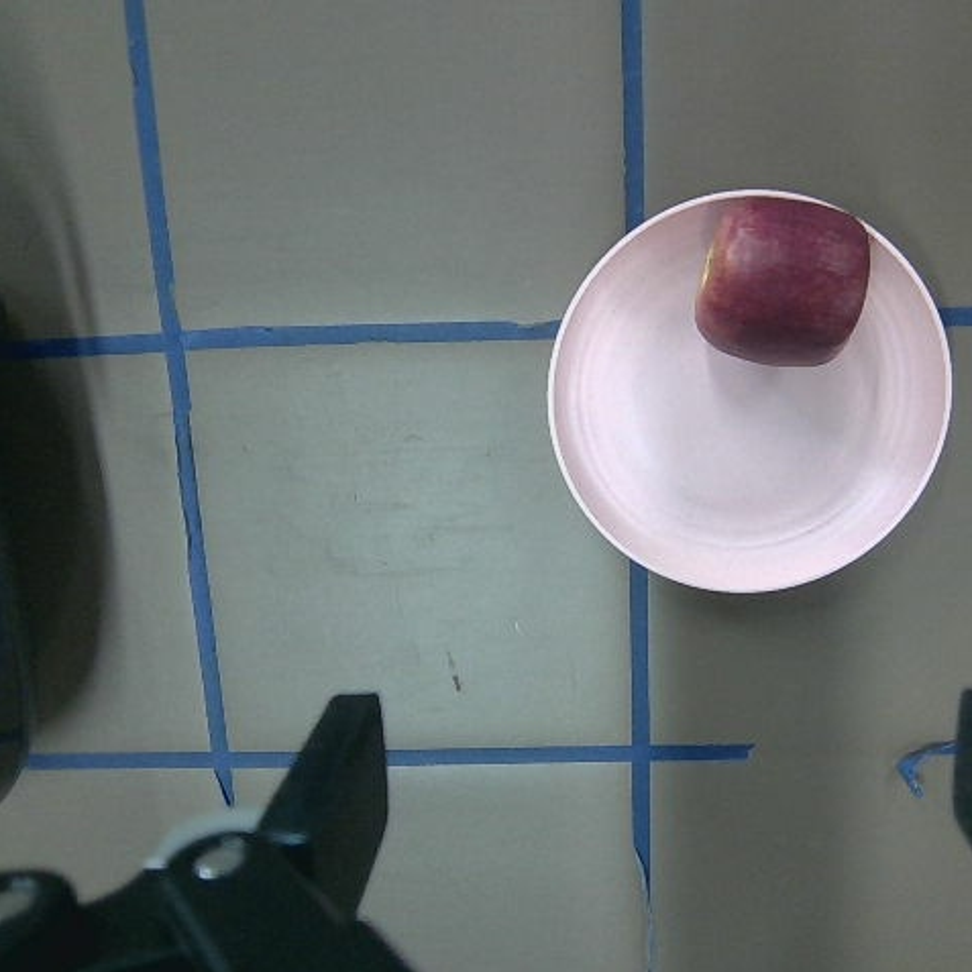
**Question:** Which way should the plate near (x=734, y=473) slide to get closer to the centre of the photo, right or left?
**Answer:** Left

**Question:** Which way, right or left, is the wrong direction to pan the camera to centre the apple?
**Answer:** Left

